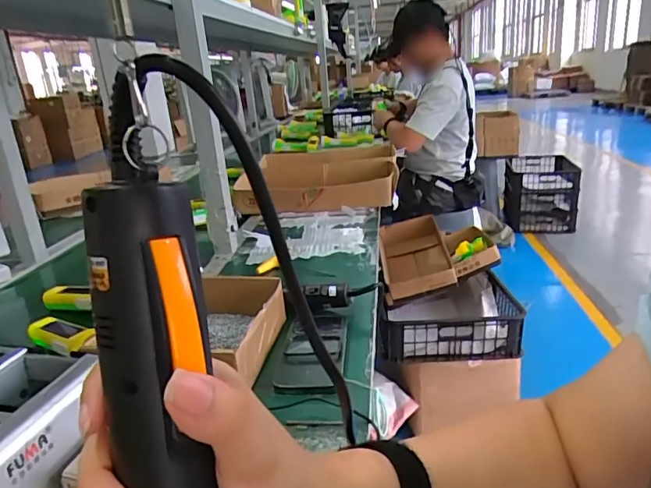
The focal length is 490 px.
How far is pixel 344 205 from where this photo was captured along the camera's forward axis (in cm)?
118.1

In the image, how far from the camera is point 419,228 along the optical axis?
179.1cm

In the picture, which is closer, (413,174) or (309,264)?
(309,264)

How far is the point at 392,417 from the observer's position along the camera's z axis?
1.389 metres

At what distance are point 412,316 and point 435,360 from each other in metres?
0.287

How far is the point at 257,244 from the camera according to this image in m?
1.022

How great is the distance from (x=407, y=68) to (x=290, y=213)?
1.061 meters

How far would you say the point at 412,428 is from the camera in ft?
4.748

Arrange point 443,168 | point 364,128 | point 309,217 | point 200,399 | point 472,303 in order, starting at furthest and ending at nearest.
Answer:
point 364,128 > point 443,168 > point 472,303 > point 309,217 > point 200,399

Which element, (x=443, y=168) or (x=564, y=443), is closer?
(x=564, y=443)

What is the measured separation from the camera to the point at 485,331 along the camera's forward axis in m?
1.329

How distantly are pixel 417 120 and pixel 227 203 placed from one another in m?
0.983

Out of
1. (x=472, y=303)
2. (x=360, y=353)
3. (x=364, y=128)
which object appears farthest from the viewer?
(x=364, y=128)

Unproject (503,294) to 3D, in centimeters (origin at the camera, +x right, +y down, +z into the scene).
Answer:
(53.1, 15.0, 146.8)

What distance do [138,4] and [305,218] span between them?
1.762 feet

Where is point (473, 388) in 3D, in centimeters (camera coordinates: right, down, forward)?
(41.7, 40.8, 139.0)

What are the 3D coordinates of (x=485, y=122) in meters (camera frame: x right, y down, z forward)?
(0.839, -0.642, 2.594)

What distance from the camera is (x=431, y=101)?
5.664 ft

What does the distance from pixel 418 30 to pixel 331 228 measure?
0.870m

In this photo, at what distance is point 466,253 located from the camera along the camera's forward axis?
1.598m

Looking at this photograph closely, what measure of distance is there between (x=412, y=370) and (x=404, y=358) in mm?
49

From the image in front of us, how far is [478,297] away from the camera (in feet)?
5.295

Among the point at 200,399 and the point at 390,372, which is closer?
the point at 200,399
